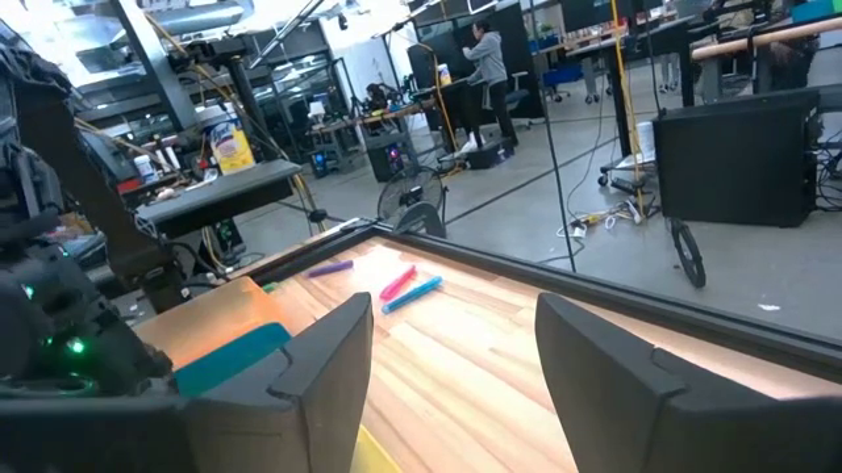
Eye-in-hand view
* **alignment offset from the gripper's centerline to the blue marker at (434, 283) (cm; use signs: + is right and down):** [1.2, 19.1]
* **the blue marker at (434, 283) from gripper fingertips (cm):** 44.4
